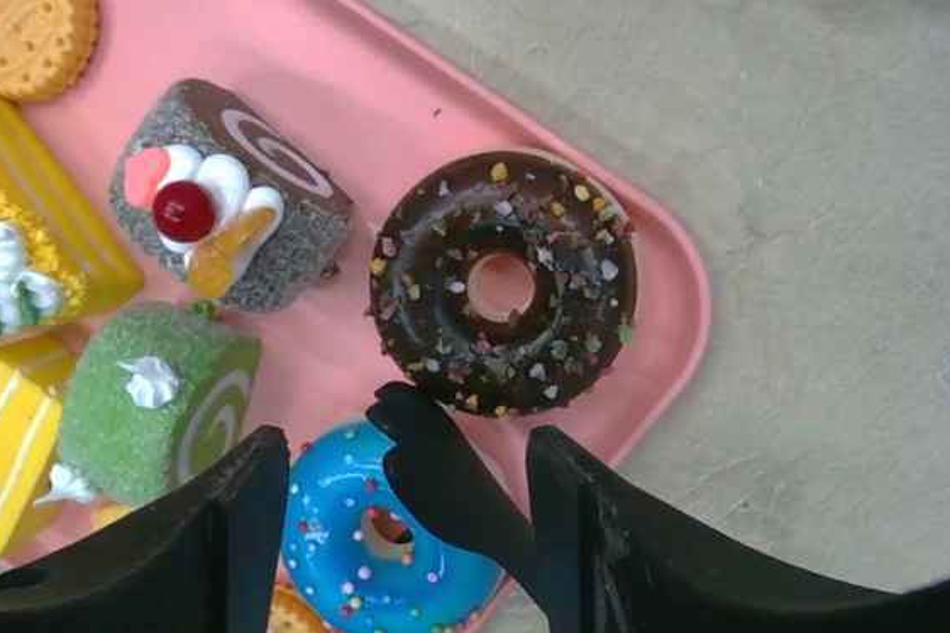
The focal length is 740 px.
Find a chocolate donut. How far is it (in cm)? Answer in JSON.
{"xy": [508, 203], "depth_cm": 16.8}
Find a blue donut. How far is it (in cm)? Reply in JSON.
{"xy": [398, 589], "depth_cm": 20.2}
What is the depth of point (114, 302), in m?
0.22
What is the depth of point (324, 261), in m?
0.19
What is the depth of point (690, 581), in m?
0.07
